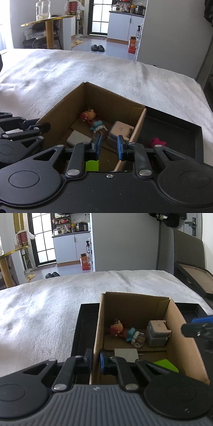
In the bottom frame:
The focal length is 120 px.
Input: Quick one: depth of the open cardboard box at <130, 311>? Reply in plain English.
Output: Along the camera's viewing axis, the open cardboard box at <130, 311> is 26.1 centimetres out.
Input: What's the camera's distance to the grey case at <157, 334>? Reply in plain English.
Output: The distance from the camera to the grey case at <157, 334> comes out to 22.5 centimetres.
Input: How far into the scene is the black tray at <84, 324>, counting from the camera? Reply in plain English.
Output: The black tray at <84, 324> has a depth from the camera of 30.7 centimetres.
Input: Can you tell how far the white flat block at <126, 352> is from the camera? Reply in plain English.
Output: The distance from the camera to the white flat block at <126, 352> is 22.2 centimetres.
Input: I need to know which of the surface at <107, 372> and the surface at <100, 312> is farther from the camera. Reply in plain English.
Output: Of the two, the surface at <107, 372> and the surface at <100, 312>, the farther is the surface at <100, 312>.
